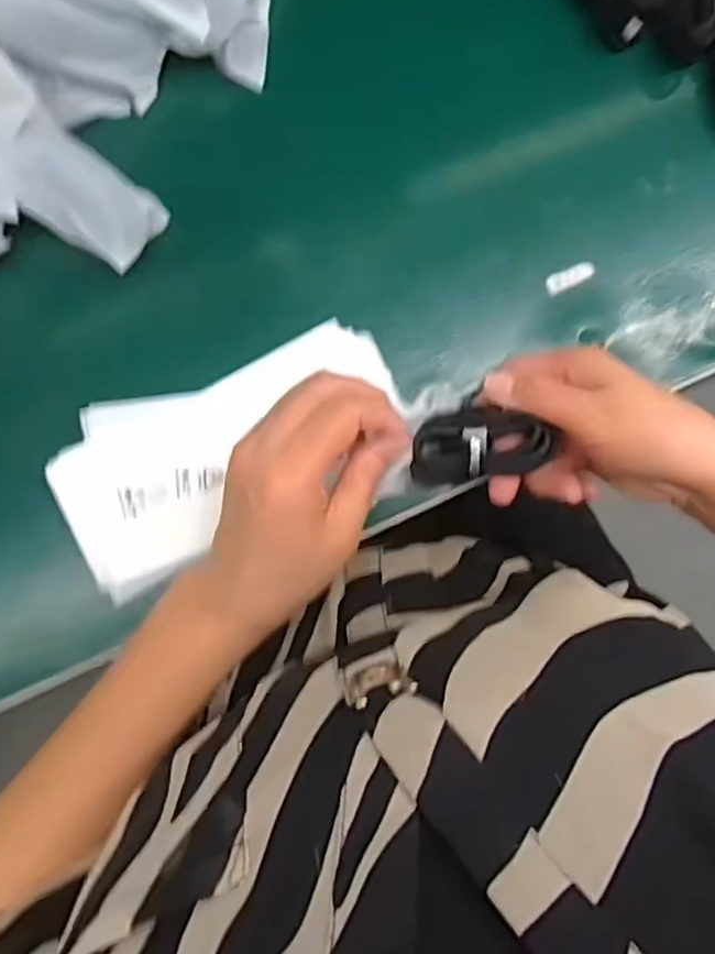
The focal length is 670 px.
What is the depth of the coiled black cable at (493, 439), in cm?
33.8
